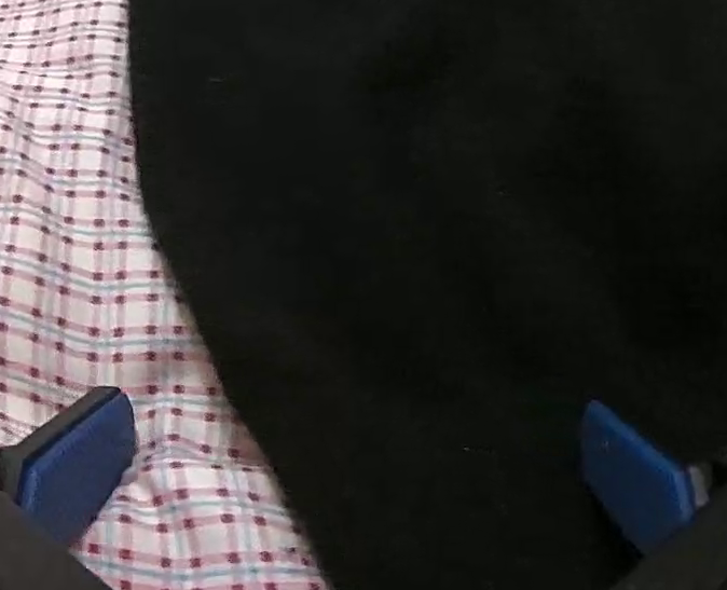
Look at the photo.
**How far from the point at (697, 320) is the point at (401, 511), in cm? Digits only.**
6.9

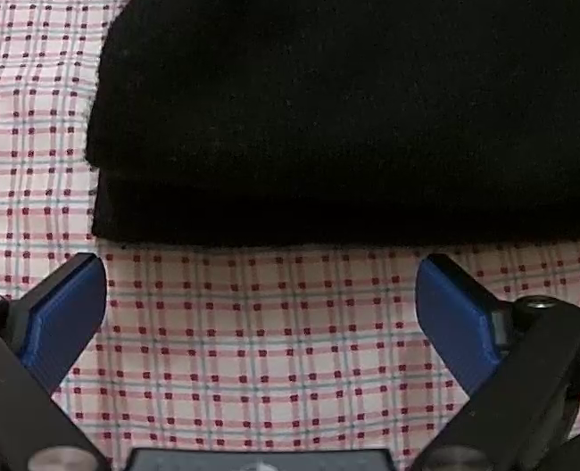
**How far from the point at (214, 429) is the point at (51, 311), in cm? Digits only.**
5.8

